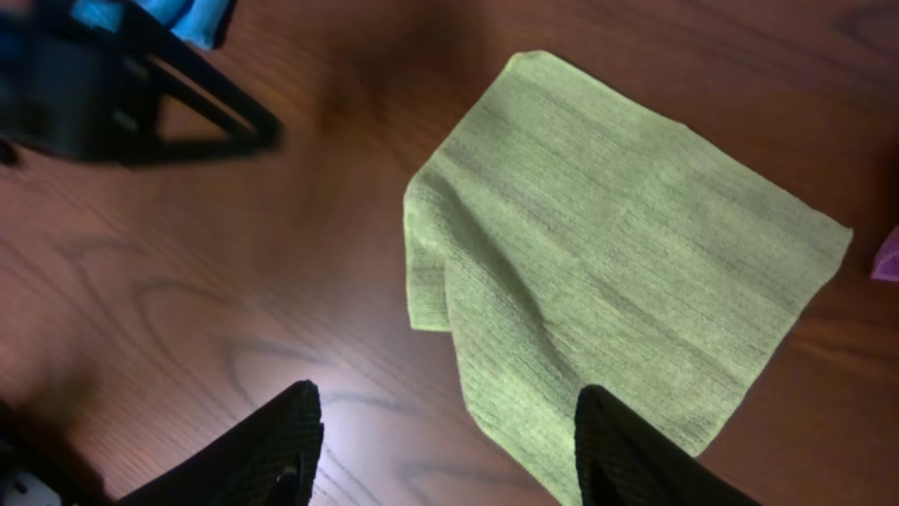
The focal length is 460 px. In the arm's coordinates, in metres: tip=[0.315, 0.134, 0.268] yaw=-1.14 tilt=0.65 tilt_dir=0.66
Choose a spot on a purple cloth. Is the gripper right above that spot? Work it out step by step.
Purple cloth: pixel (885, 273)
Where the gripper would land: (503, 366)
Offset right in the picture ~ 0.273 m
Offset up in the picture ~ 0.066 m
Picture right, in the arm's axes = (cos(yaw), sin(yaw)) = (cos(-1.14), sin(-1.14)) = (0.418, -0.909)
Picture up, in the arm's axes = (-sin(yaw), cos(yaw)) = (0.909, 0.418)
Move = offset right * picture right + offset up * picture up = 0.273 * (0.418, -0.909) + 0.066 * (0.909, 0.418) = (0.174, -0.221) m
Goal = tip + move = (0.315, 0.134) + (0.174, -0.221) = (0.489, -0.087) m
Distance to move = sqrt(0.174**2 + (-0.221)**2) = 0.281 m
Lined up (within 0.02 m)? 0.281 >= 0.02, so no
